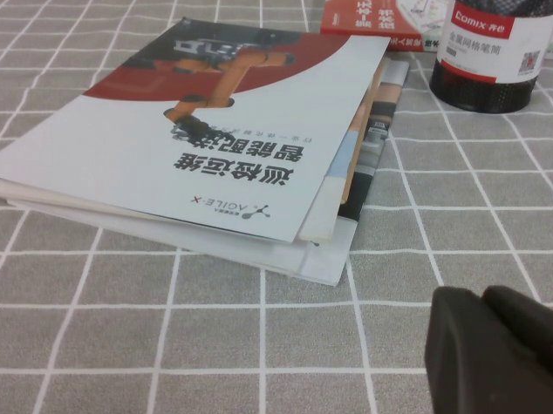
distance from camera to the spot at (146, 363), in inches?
Roughly 9.7 in from the viewpoint.
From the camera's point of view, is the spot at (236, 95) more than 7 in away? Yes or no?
yes
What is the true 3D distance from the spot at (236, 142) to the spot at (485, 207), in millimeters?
Around 166 mm.
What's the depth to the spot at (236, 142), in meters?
0.361 m from the camera.
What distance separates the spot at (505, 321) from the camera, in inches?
Depth: 3.8 in.
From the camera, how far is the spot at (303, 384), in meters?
Close to 0.238 m.
